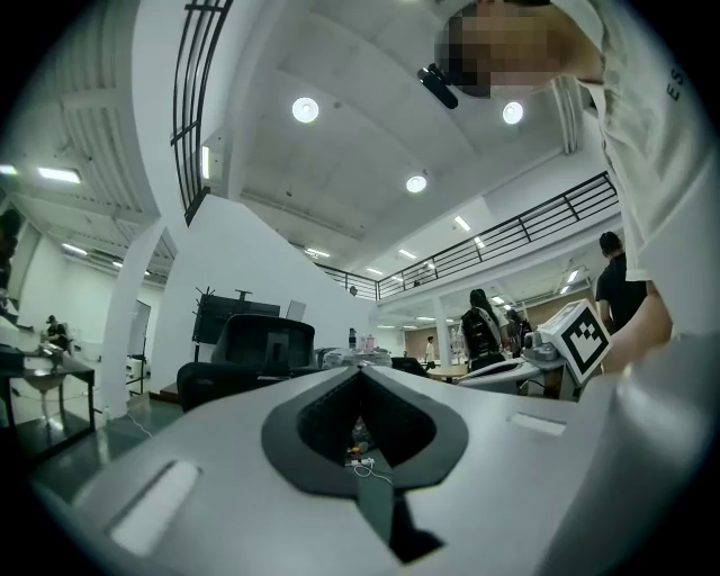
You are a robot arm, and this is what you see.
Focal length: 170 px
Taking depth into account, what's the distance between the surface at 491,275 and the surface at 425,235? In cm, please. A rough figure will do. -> Roughly 377 cm in a straight line.
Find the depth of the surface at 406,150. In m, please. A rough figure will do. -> 4.06 m, roughly.
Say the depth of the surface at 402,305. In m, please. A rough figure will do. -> Estimated at 5.29 m.
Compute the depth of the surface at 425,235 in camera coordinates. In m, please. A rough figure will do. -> 6.65 m from the camera.
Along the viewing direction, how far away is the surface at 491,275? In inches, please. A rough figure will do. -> 131 in.
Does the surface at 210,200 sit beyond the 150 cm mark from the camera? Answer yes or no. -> yes
